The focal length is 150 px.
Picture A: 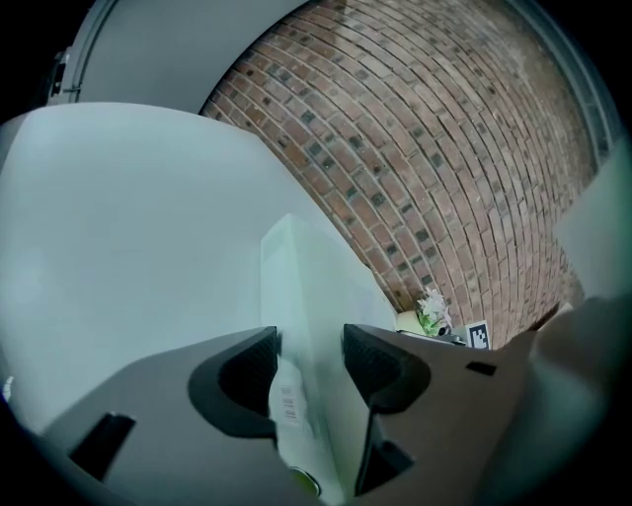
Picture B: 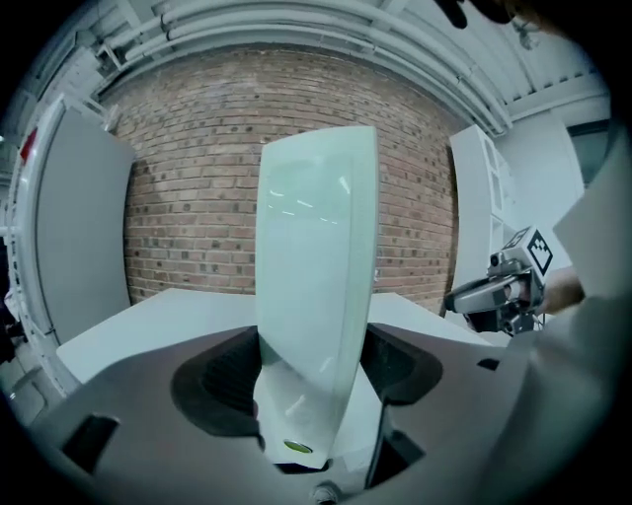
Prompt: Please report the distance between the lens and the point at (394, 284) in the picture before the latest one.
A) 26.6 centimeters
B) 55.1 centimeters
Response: B)

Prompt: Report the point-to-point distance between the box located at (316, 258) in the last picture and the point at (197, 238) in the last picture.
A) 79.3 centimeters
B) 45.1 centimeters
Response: A)

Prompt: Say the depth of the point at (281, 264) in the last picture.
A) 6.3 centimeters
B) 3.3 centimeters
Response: A)

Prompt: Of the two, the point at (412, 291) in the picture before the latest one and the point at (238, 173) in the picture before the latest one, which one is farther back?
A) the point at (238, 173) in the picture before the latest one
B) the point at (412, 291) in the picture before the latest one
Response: B)

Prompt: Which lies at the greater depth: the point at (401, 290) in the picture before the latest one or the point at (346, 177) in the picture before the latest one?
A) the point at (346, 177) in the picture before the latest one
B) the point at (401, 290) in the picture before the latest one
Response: B)

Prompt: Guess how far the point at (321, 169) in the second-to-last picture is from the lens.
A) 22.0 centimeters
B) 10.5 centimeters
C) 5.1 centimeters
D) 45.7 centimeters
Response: D)

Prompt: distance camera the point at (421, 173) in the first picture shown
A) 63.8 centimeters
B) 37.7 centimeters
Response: B)

